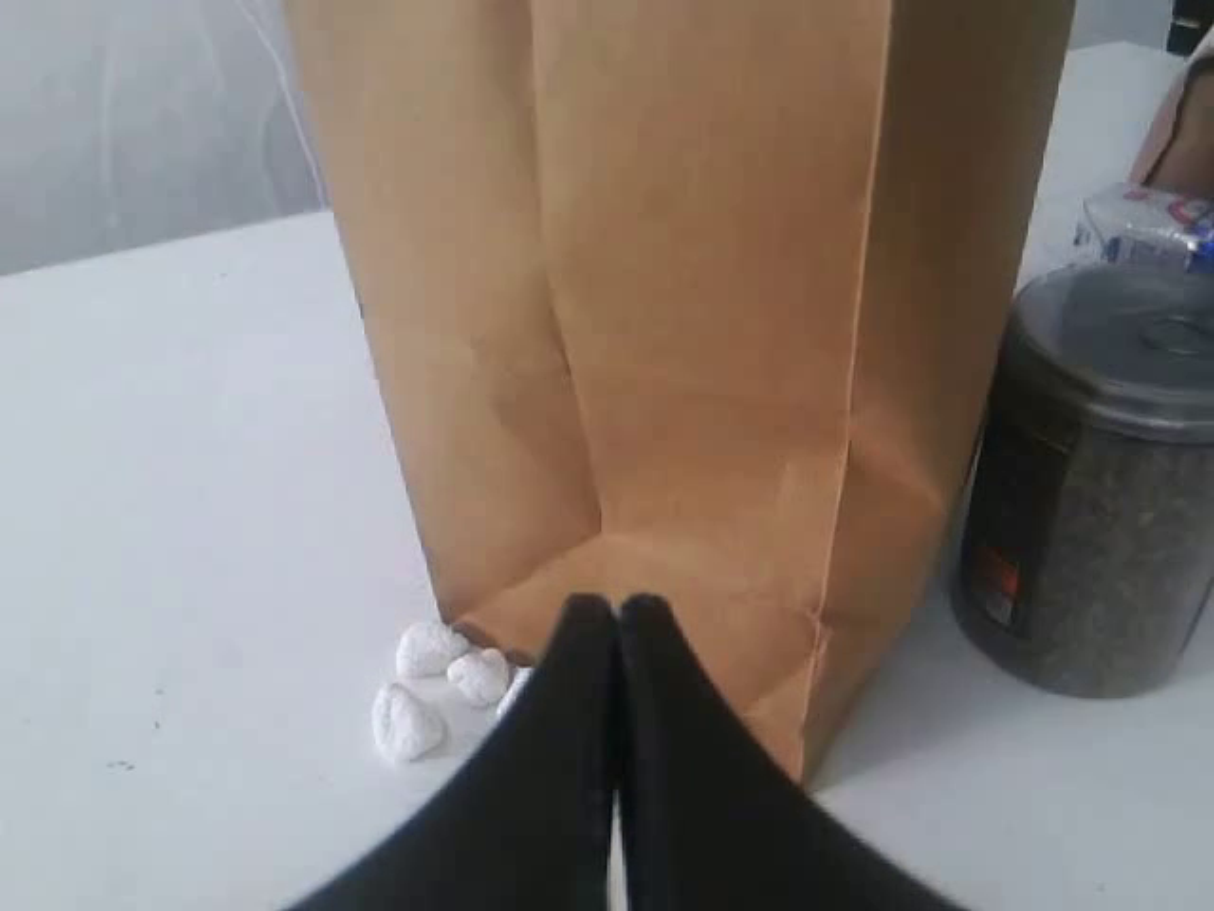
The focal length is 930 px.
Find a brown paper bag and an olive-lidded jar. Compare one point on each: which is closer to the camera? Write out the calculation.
Brown paper bag: at (685, 251), depth ~ 19.0 cm
Olive-lidded jar: at (1089, 530), depth ~ 26.4 cm
Comparison: 19.0 < 26.4
Closer to the camera: brown paper bag
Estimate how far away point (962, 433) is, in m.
0.226
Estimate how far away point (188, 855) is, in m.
0.272
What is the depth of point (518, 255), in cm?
21.1
